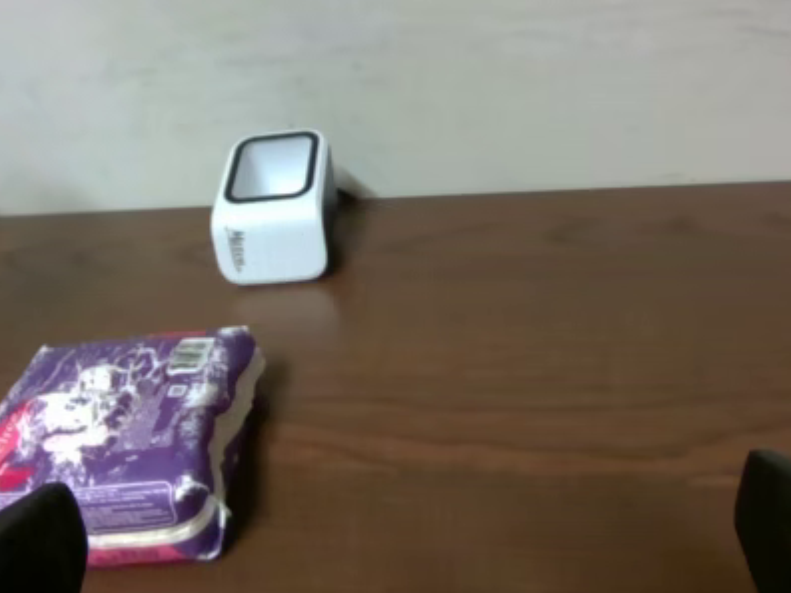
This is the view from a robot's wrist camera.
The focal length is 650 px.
Q1. If a robot asked for the leftmost of the white barcode scanner and the purple pack picked the white barcode scanner, did it make a mistake?
A1. yes

Q2. Cropping slivers off the image's lower edge, which object is lost sooner, the white barcode scanner or the purple pack?
A2. the purple pack

Q3. Which direction, right or left as seen in the image, should the purple pack be nudged to get it closer to the white barcode scanner?
A3. right

Q4. If the image were displayed upside down on a monitor, which of the white barcode scanner or the purple pack would a viewer see further down the screen?
A4. the white barcode scanner

